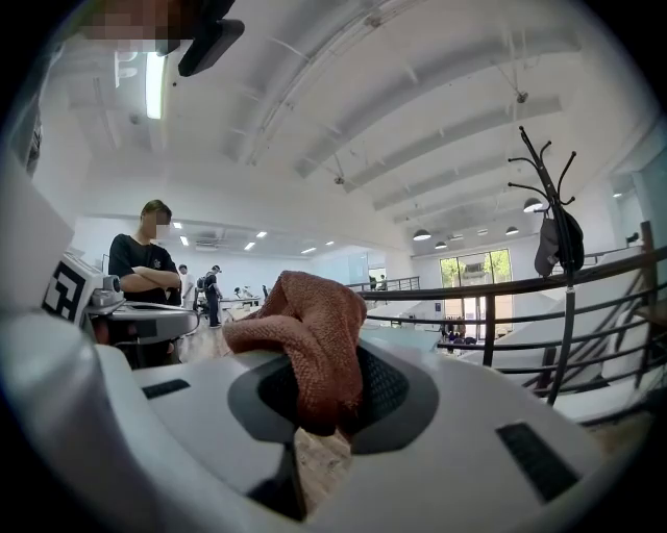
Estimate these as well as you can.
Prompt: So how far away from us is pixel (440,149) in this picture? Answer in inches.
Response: around 103.0 inches

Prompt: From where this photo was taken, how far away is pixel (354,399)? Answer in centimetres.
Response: around 7.6 centimetres

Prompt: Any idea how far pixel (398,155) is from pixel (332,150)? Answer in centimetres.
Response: around 157.8 centimetres

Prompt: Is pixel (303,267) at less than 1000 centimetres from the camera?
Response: yes

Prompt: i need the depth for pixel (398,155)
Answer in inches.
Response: around 121.5 inches

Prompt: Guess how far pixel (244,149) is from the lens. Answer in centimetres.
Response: around 229.4 centimetres

